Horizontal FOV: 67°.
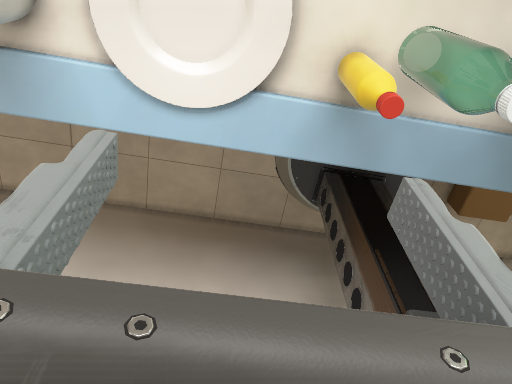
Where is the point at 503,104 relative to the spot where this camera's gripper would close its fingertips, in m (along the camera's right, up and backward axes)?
(0.202, 0.066, -0.164)

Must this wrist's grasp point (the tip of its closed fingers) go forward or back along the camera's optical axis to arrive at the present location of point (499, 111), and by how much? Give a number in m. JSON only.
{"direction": "forward", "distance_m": 0.171}

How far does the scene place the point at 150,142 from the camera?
5.016ft

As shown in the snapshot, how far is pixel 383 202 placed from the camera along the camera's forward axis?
1.19m

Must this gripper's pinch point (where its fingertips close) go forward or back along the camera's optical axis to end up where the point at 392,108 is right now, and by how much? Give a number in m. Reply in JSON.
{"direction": "forward", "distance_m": 0.220}

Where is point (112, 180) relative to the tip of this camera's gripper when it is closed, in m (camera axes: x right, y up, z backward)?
(-0.056, -0.002, 0.009)

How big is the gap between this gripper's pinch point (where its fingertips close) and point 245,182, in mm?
1477

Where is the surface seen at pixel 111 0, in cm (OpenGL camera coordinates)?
(-16.9, 22.4, -45.0)

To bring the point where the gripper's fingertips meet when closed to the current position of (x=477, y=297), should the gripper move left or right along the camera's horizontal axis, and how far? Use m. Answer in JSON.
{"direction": "right", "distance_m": 0.057}

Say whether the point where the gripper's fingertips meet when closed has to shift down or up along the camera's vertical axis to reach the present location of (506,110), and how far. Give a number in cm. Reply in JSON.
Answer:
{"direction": "up", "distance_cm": 6.1}

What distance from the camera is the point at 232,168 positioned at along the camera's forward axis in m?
1.59

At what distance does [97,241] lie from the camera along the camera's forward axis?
145.5 cm

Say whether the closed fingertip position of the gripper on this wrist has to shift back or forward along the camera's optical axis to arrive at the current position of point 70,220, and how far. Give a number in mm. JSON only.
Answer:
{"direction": "back", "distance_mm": 48}

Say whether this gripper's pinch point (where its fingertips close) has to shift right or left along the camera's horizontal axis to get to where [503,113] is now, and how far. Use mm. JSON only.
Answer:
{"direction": "right", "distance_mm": 203}

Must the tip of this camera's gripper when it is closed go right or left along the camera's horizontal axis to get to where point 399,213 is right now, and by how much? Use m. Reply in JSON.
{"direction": "right", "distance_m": 0.054}

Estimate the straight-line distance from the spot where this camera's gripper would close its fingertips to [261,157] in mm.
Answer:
1423

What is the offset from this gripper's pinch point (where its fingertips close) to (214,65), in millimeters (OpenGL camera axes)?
(-56, 157, -343)

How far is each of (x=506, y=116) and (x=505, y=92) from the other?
20mm
